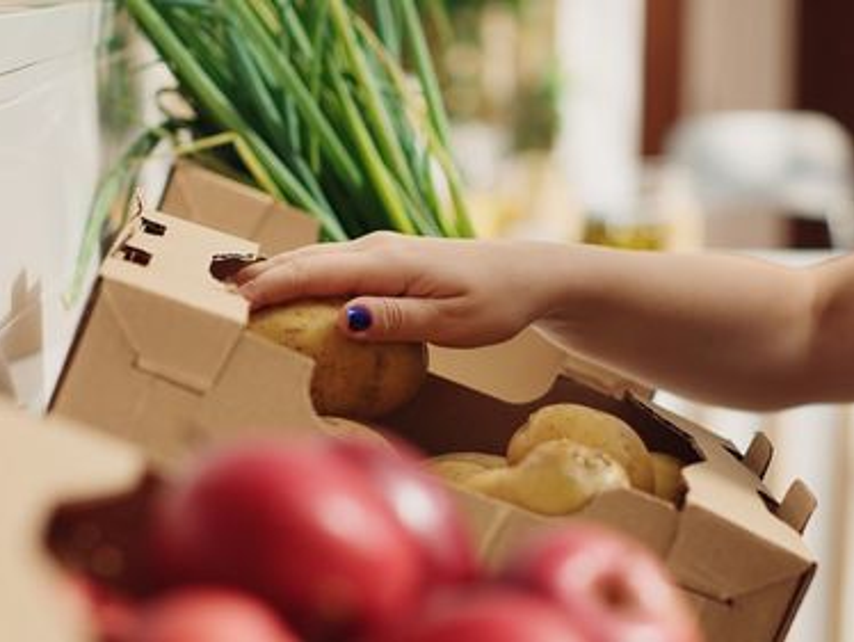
| the red apple at (291, 538) depth | 1.0 m |
| depth reading for the potato at (345, 359) | 1.4 m |
| the spot at pixel (750, 279) camera distance | 1.7 m |
| the spot at pixel (398, 371)/the spot at pixel (293, 535) farther from lens | the spot at pixel (398, 371) |
| the spot at pixel (250, 55) observed depth | 1.8 m |
| straight-line distance the potato at (345, 359) to the red apple at (291, 538) | 0.4 m |
| the spot at pixel (250, 55) / the spot at pixel (398, 371) distance | 0.4 m |
